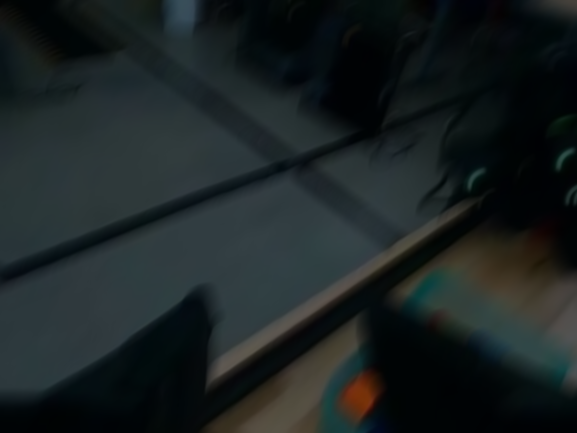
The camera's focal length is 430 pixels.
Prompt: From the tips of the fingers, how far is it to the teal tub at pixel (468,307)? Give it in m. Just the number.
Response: 0.333

